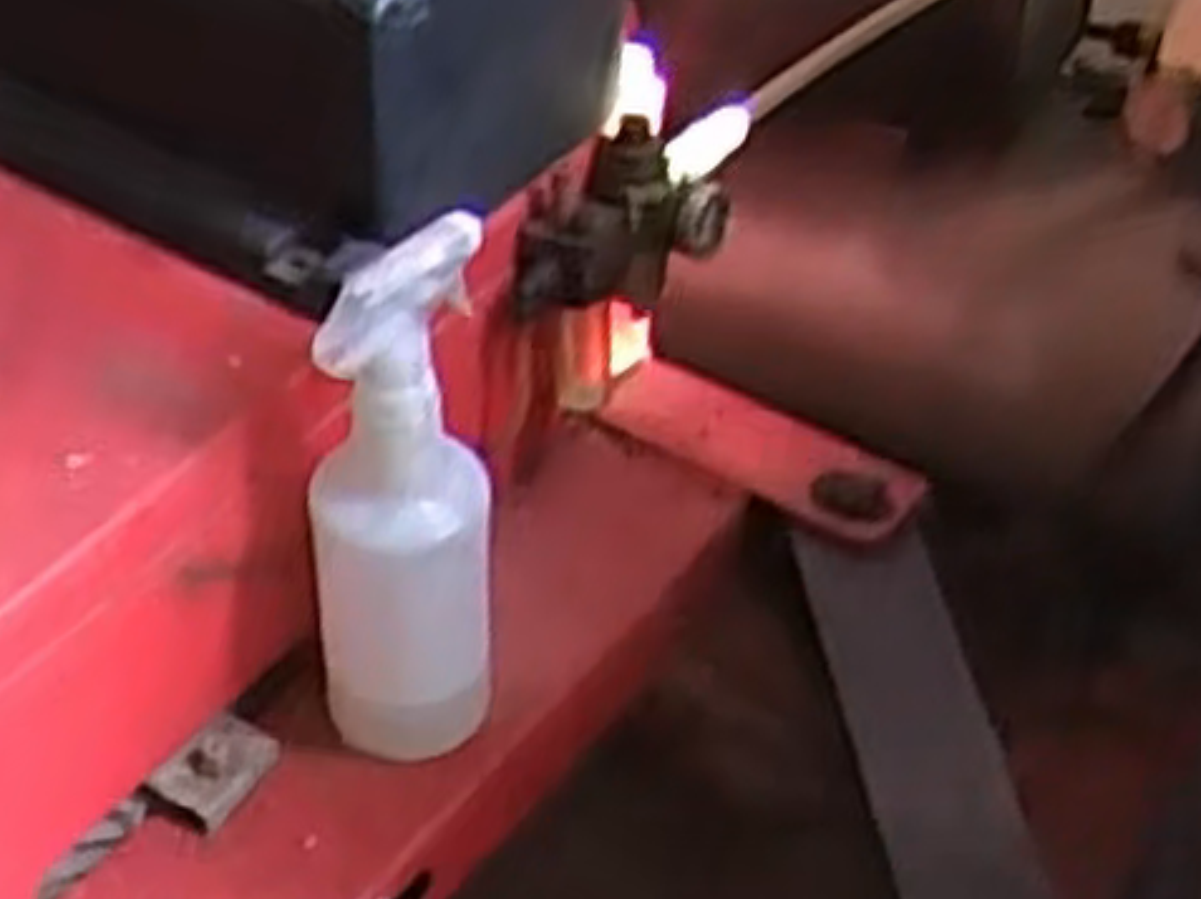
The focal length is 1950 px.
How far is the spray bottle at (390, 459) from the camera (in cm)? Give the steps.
Edges: (414, 232), (411, 763)
True span ≈ 26.4 cm
Span in the image = √((414 − 411)² + (763 − 232)²) = 531 px
Distance = focal length × true span ÷ span in the image = 1950 × 26.4 ÷ 531 = 96.9 cm
